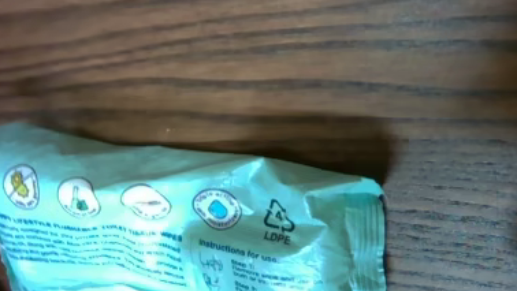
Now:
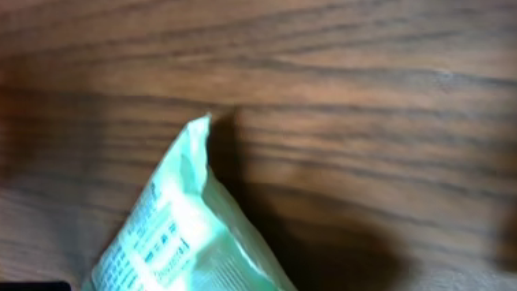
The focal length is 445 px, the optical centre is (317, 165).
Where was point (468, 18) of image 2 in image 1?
out of view
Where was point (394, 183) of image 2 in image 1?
[425, 52]
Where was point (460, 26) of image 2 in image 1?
out of view
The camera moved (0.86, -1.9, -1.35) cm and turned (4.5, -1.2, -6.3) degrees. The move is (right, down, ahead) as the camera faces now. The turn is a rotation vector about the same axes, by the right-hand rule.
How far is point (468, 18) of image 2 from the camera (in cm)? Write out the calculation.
Same point in image 1: out of view, so can't triangulate
Estimated depth: about 9.4 cm
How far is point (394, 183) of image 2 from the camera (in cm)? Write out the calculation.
Same point in image 1: (425, 52)
Lens distortion: small
Without the rotation = (425, 52) rotated by (-4.5, 1.2, 6.3) degrees = (443, 101)
Disparity in y = 101 - 183 = -82 px
Pixels from centre = 101 - 165 = -64 px
Depth = (focal length * move down - pixels from centre * move ahead) / disparity = (445 * (-1.9) - (-64) * (-1.35)) / (-82) = (-845.5 - 86.4) / (-82) = -931.9 / (-82) = 11.4 cm
